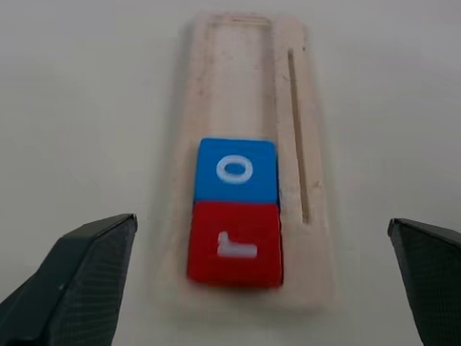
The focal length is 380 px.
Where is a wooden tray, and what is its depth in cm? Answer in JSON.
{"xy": [250, 91], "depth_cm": 19.4}
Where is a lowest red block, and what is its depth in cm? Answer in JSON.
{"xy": [234, 237], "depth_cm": 13.2}
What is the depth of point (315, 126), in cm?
18.0
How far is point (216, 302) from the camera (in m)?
0.13
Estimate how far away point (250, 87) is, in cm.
19.6
